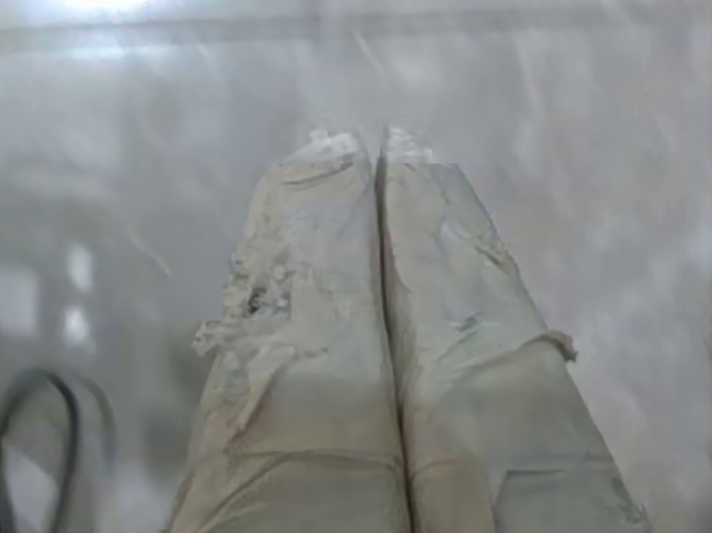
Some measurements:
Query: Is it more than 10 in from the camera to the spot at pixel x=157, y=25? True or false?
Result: True.
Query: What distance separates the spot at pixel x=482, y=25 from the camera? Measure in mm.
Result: 639 mm, roughly.
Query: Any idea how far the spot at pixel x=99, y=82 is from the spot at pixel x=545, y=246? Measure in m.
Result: Around 0.290 m.
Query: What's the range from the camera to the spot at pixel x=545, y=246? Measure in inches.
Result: 26.3 in.
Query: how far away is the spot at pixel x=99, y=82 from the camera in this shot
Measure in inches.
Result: The camera is 23.7 in from the spot at pixel x=99, y=82.
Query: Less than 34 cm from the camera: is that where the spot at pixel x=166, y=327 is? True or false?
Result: False.
